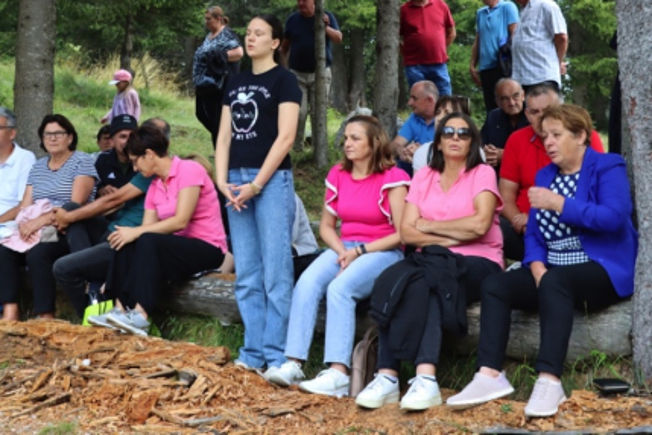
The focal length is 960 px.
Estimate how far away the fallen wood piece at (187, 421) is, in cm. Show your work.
Opposite edges: (151, 412), (222, 420)
Real span ~ 36.0 cm
Apparent span = sqrt((222 - 151)**2 + (420 - 412)**2) = 71 px
Distance from the camera = focal length * real span / apparent span = 960 * 36.0 / 71 = 486.8 cm
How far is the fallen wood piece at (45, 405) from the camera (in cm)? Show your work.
Opposite edges: (12, 415), (71, 395)
Real span ~ 34.3 cm
Apparent span = sqrt((71 - 12)**2 + (415 - 395)**2) = 62 px
Distance from the camera = focal length * real span / apparent span = 960 * 34.3 / 62 = 531.1 cm
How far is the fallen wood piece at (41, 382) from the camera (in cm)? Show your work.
Opposite edges: (52, 368), (30, 392)
Real span ~ 18.4 cm
Apparent span = sqrt((52 - 30)**2 + (392 - 368)**2) = 33 px
Distance from the camera = focal length * real span / apparent span = 960 * 18.4 / 33 = 535.3 cm
